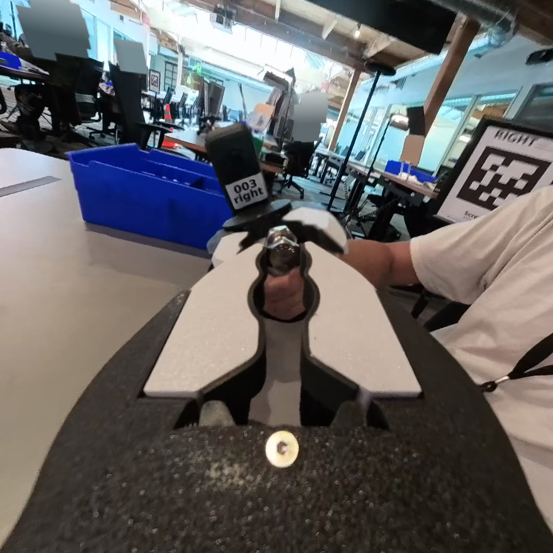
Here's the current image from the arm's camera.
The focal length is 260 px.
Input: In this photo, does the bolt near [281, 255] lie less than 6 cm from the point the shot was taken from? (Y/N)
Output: N.
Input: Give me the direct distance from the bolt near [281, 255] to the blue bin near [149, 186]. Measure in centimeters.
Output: 34.7 cm.
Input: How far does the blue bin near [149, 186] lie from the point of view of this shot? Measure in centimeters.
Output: 39.0 cm.
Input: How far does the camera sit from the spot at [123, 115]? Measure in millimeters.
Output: 1853 mm.
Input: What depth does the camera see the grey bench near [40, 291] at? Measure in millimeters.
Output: 287 mm.
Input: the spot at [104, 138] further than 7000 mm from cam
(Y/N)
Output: N.
